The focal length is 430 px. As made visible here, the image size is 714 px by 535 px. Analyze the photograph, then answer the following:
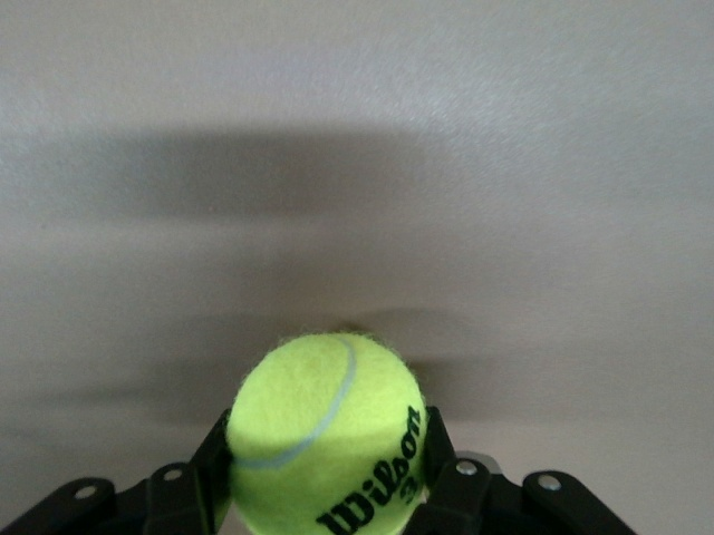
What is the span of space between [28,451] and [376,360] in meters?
0.16

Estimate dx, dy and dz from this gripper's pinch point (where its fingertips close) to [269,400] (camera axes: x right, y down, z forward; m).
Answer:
(-0.015, -0.023, -0.043)

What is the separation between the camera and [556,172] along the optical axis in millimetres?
153

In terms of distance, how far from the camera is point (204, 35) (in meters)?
0.14

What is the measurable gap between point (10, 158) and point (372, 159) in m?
0.13

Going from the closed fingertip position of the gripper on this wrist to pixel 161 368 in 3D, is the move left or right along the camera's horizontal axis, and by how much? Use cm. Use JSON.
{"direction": "left", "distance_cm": 6.9}

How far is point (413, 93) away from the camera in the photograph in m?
0.15

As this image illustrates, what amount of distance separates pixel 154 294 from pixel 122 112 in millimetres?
67

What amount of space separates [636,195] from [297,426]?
0.14m

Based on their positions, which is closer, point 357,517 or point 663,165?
point 357,517

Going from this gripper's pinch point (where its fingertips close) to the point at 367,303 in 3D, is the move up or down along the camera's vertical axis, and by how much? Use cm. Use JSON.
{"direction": "up", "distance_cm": 4.6}

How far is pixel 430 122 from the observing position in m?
0.15

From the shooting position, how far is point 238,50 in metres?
0.14

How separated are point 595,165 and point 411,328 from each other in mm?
89

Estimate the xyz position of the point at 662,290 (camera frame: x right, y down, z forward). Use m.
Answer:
(0.117, 0.008, 0.165)

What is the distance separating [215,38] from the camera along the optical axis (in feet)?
0.47

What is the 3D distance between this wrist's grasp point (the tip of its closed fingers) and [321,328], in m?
0.04

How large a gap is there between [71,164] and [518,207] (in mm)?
161

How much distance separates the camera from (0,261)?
16.1 cm

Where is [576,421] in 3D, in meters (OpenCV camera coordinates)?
(0.091, 0.064, 0.180)

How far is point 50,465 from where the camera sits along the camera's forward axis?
185 millimetres

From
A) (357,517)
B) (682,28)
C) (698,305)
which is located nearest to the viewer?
(357,517)

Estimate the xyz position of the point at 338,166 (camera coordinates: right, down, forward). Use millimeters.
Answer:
(-7, -36, 153)

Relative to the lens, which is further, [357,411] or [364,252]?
[364,252]

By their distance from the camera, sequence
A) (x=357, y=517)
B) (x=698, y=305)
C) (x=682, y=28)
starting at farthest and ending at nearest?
(x=698, y=305), (x=682, y=28), (x=357, y=517)

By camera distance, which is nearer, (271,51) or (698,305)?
(271,51)

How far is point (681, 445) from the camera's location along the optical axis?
0.18 m
